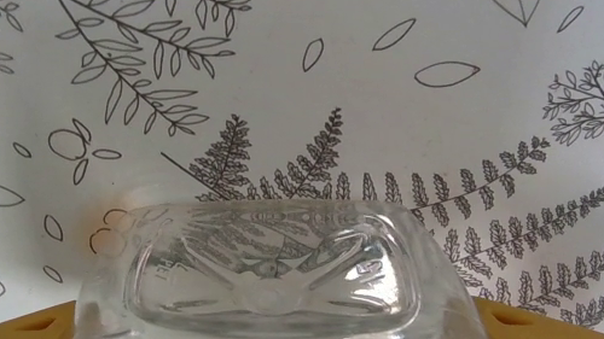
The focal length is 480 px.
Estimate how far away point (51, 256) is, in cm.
10.0
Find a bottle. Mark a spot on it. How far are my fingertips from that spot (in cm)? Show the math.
Where the fingertips would meet: at (271, 323), depth ≈ 9.3 cm
Bottle: at (255, 317), depth ≈ 7.7 cm
Forward = object depth - fingertip depth = 7.7 - 9.3 = -1.6 cm
Right of the fingertips ≈ -0.3 cm
Down from the fingertips ≈ -0.7 cm
Straight-line distance = √(forward² + right² + down²) = √((-1.6)² + (-0.3)² + (-0.7)²) = 1.8 cm
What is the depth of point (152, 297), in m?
0.080
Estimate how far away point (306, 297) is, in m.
0.080
